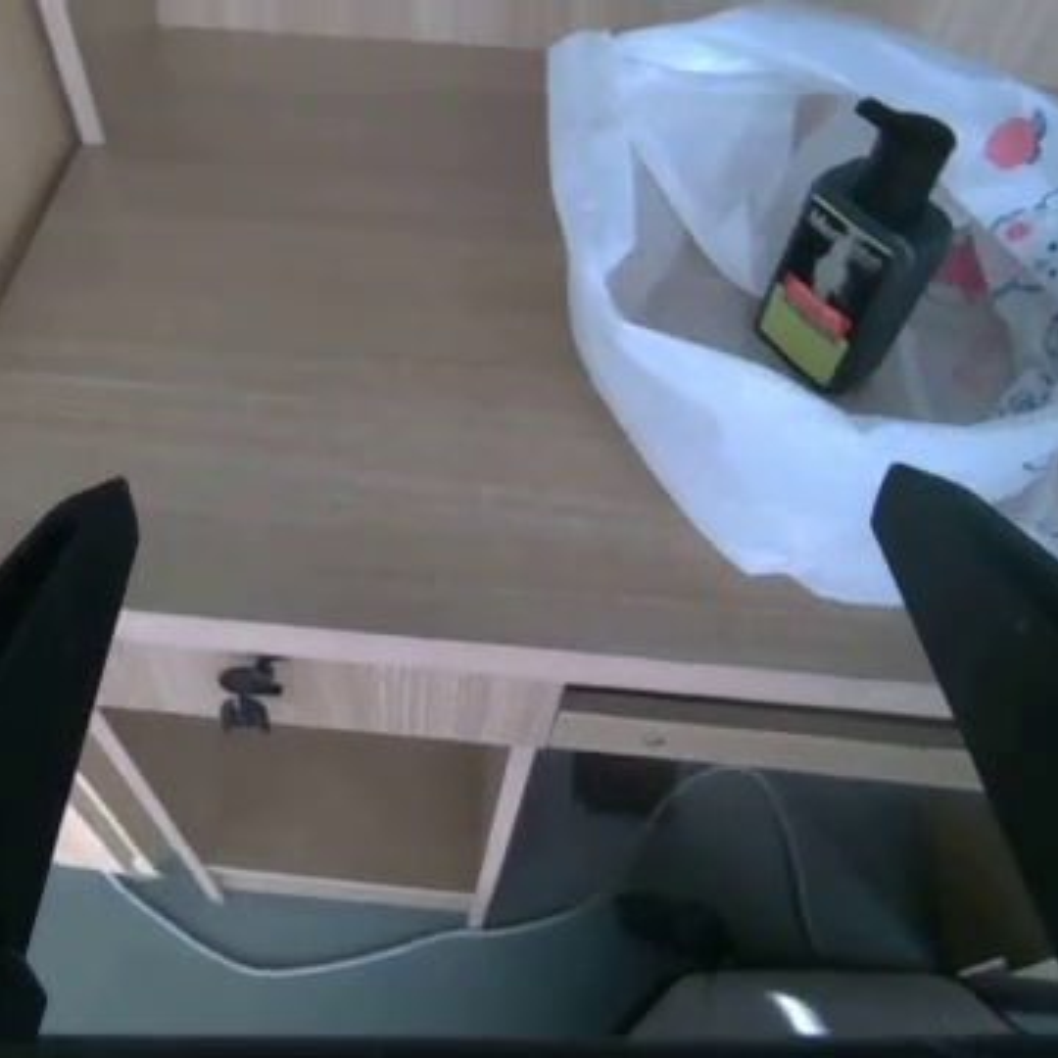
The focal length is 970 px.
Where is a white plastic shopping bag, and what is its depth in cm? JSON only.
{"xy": [700, 107], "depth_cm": 45.8}
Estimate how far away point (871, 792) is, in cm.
108.1
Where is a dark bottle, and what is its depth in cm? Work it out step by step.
Position in the image: (865, 251)
Opposite edges: (804, 213), (927, 281)
Size in the image = sqrt((927 - 804)**2 + (281 - 213)**2) = 141 px
Real size ~ 6.2 cm
Distance = focal length * real size / size in the image = 970 * 6.2 / 141 = 42.7 cm
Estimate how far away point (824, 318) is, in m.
0.459
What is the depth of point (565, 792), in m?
1.082
